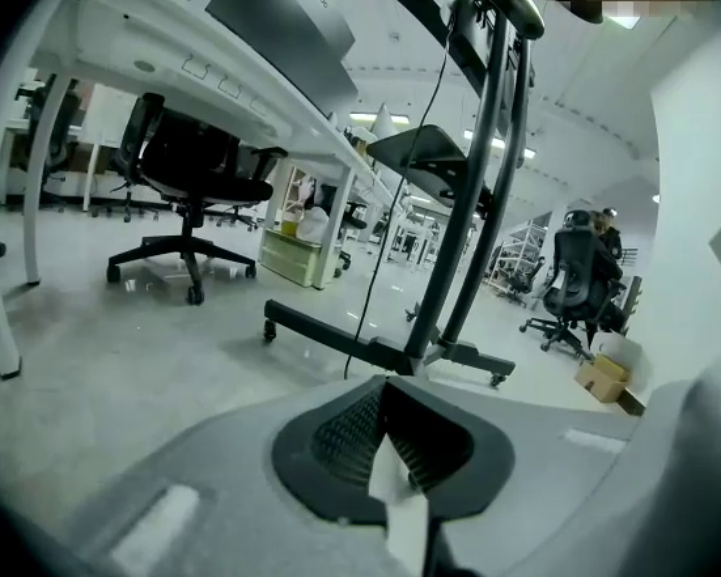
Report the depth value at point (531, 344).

114 centimetres.

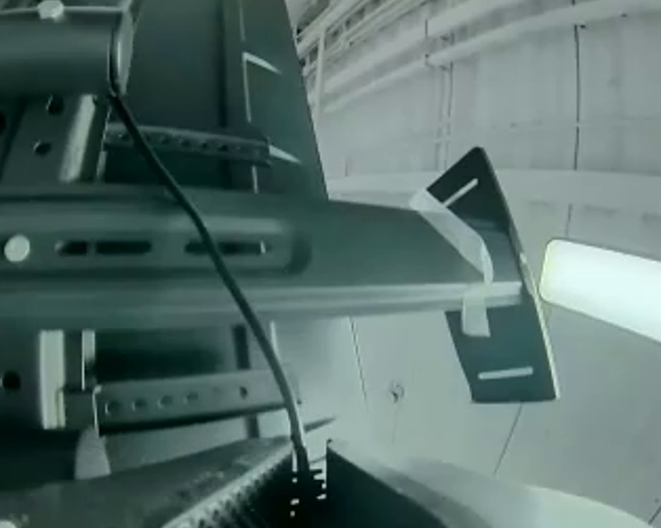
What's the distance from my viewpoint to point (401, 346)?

198 centimetres.

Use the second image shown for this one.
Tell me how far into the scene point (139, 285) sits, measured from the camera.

12 centimetres.

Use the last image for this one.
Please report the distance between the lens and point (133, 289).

12 centimetres.

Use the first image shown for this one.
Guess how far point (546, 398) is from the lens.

53 centimetres.

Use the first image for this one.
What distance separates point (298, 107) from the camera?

49 centimetres.

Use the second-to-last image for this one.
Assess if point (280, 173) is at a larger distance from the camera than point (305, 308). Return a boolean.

True

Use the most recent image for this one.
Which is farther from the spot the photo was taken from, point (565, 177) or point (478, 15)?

Point (478, 15).

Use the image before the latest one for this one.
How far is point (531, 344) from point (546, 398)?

82 centimetres.

